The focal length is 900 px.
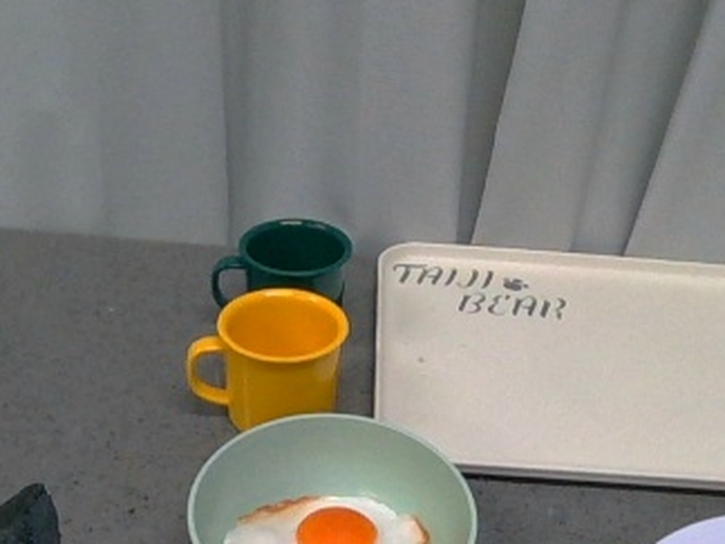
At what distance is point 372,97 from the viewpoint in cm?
69.6

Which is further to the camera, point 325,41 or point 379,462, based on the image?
point 325,41

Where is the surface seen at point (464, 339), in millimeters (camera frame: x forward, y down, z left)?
(655, 50, -74)

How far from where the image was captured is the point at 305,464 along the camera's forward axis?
1.537 ft

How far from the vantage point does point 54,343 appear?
2.045 feet

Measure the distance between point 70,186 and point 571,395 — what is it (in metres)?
0.44

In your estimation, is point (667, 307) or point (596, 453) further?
point (667, 307)

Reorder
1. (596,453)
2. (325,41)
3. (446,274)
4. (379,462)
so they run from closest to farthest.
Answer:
(379,462), (596,453), (325,41), (446,274)

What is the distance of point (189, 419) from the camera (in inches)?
21.87

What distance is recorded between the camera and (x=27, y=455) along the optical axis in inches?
20.33

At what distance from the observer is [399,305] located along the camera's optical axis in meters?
0.69

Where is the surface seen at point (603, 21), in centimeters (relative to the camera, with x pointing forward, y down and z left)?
(65.2, -17.6, -17.0)

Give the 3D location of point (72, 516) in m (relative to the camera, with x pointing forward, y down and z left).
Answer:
(0.472, 0.133, 0.158)

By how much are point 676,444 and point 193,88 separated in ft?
1.43

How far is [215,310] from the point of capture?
675 millimetres

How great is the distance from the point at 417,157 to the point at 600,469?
299mm

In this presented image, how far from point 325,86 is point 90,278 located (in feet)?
0.78

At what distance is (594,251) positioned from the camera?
757 millimetres

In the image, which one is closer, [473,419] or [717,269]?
[473,419]

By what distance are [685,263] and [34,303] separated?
522 mm

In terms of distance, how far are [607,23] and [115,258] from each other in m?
0.42

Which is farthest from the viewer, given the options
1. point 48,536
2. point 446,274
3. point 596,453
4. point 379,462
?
point 446,274

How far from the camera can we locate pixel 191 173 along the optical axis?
2.410 feet
